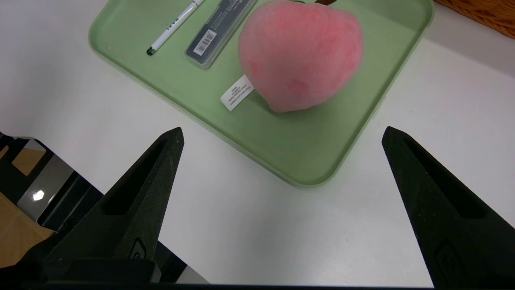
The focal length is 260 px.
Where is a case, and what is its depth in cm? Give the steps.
Pixel: (219, 32)
Edges: (208, 19), (231, 36)
Size in pixels = sqrt((231 - 208)^2 + (36 - 19)^2) = 29 px
Real size: about 3.7 cm
Distance from the camera = focal length * real size / size in pixels = 260 * 3.7 / 29 = 33.2 cm
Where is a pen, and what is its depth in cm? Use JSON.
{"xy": [173, 26], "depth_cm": 34.3}
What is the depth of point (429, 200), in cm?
8.2
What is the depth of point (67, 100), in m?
0.358
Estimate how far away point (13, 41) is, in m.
0.389
